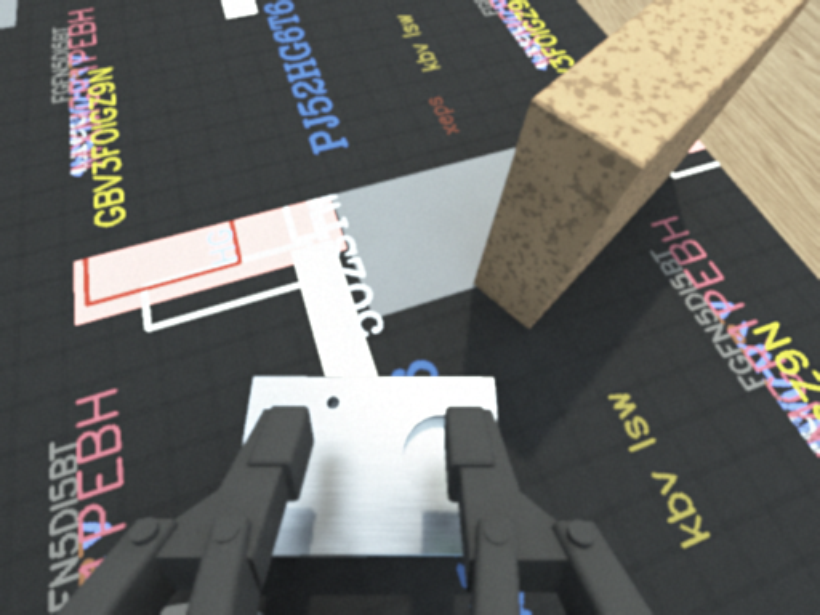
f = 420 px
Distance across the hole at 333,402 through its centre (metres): 0.005
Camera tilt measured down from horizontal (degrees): 64
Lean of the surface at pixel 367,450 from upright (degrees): 90
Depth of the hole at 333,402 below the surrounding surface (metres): 0.009
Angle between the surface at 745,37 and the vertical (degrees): 90
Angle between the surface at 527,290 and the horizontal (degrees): 90
